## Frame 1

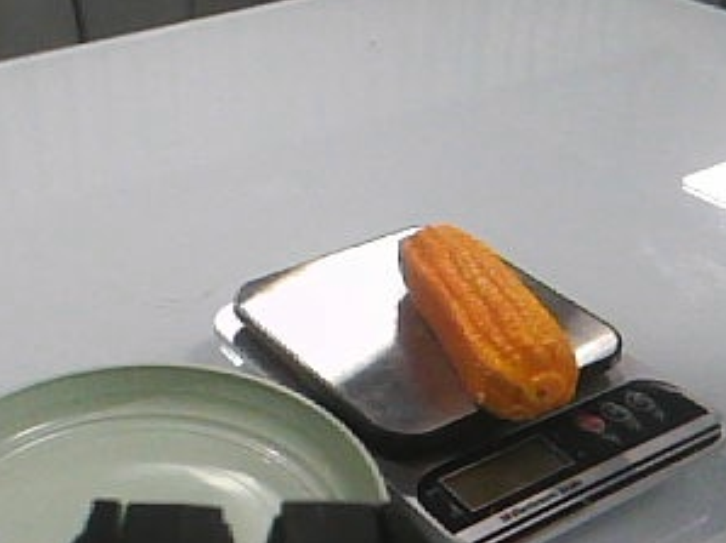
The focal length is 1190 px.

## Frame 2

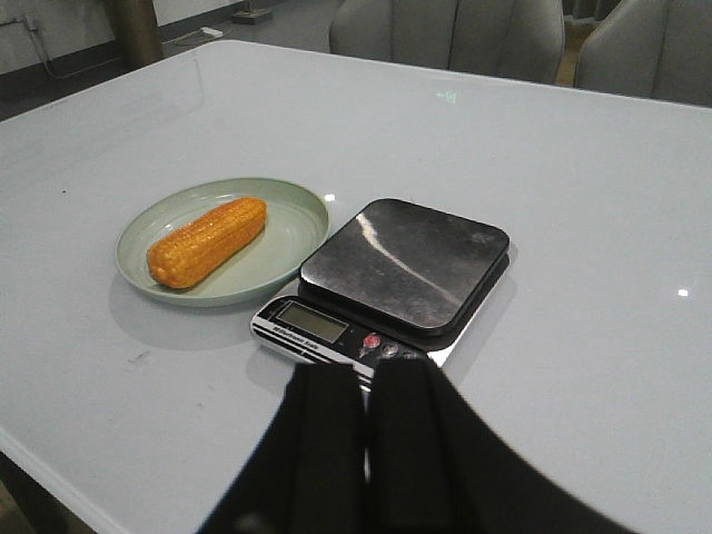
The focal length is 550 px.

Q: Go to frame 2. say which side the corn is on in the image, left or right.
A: Left
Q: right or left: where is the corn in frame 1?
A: Right
